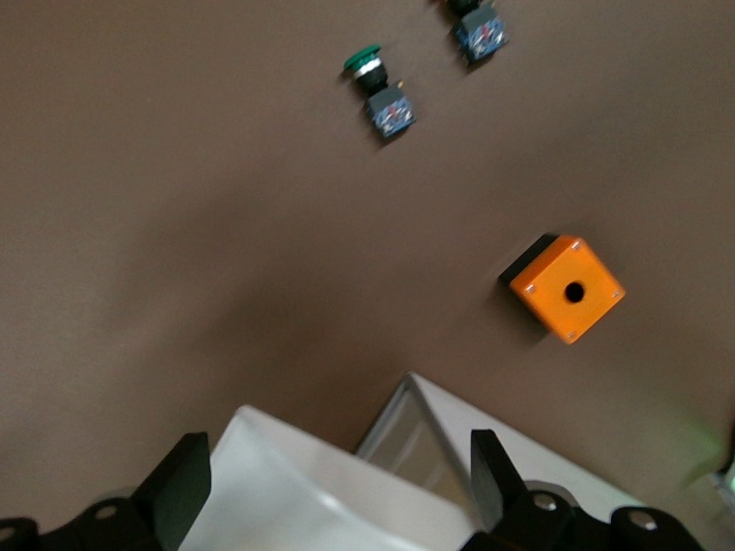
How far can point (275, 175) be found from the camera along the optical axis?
0.43 metres

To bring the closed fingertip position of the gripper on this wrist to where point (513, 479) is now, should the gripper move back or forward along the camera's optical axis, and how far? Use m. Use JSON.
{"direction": "back", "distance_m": 0.048}

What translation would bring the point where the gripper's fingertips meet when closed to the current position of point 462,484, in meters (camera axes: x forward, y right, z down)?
(0.128, 0.071, 0.077)

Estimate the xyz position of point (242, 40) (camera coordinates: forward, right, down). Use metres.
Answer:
(0.409, -0.118, -0.219)

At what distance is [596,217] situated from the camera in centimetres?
47.5

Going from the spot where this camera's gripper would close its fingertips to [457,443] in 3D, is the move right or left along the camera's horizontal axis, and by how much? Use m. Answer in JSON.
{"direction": "right", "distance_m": 0.077}

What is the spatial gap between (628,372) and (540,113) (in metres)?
0.32

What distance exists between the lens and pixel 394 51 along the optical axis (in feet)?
1.39

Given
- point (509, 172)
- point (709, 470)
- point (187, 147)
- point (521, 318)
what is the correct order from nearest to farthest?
point (187, 147) < point (509, 172) < point (521, 318) < point (709, 470)

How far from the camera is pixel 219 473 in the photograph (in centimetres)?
24.8

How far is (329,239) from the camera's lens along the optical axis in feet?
1.48

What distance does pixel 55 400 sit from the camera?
1.489ft

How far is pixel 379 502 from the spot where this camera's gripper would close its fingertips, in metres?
0.08

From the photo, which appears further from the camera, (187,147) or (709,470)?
(709,470)

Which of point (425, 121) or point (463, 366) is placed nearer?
point (425, 121)

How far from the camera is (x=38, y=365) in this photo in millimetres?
445

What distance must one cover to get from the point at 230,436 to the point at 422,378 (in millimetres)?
271

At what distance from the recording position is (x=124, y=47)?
400mm

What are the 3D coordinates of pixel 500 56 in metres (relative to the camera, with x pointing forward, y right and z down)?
(0.434, 0.128, -0.217)

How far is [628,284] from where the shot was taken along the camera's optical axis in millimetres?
494

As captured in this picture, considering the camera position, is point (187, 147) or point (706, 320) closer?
point (187, 147)

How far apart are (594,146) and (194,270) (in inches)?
16.92

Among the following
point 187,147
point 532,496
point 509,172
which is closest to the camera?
point 532,496

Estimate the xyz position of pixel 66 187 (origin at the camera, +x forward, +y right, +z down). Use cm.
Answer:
(41.7, -28.8, -8.5)

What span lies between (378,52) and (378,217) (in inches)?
6.19

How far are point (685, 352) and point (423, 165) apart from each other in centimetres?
38.3

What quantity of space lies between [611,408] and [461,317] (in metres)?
0.22
